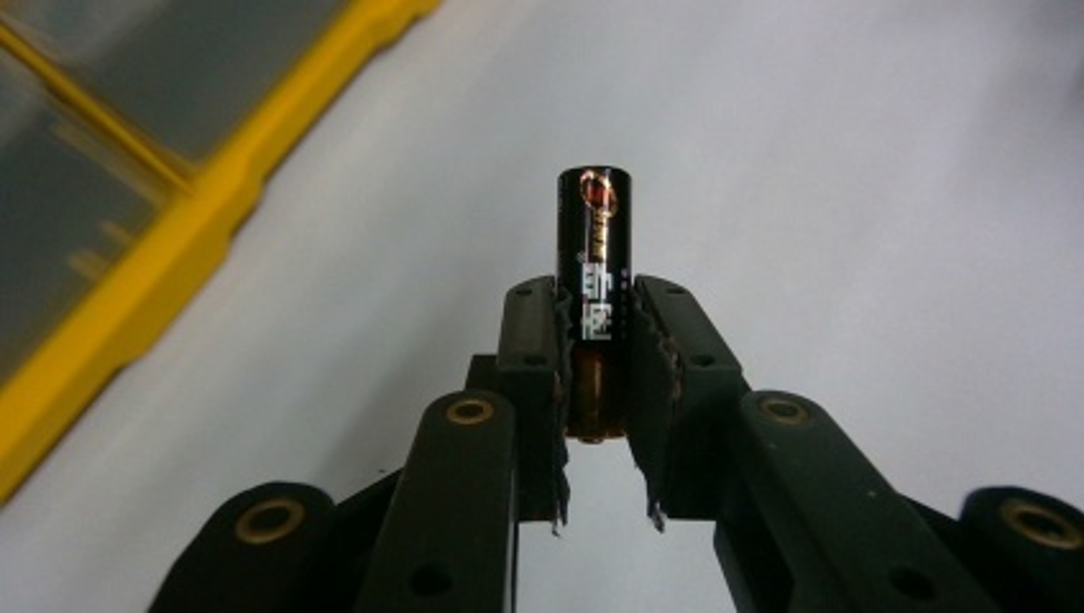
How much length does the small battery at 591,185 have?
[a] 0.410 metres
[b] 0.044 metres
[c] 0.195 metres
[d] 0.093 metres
b

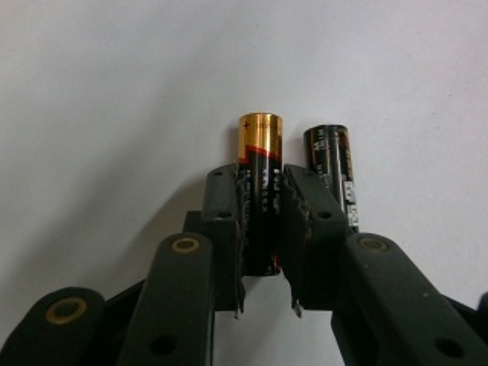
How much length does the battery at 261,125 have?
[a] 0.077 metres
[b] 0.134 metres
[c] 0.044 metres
c

